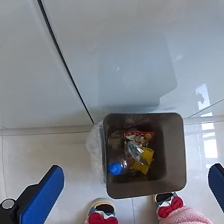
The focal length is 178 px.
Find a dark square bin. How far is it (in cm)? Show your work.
Location: (176, 152)
Endpoints: (103, 156), (185, 151)
Size in the image = √((185 − 103)² + (156 − 151)²) = 82 px
Real size ≈ 21.8 cm
Distance = focal length × real size ÷ size in the image = 178 × 21.8 ÷ 82 = 47.3 cm
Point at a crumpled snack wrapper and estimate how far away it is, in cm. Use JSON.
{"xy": [135, 144], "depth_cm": 48.3}
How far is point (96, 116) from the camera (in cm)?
53.6
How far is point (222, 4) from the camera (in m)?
0.120
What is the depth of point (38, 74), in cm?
22.2
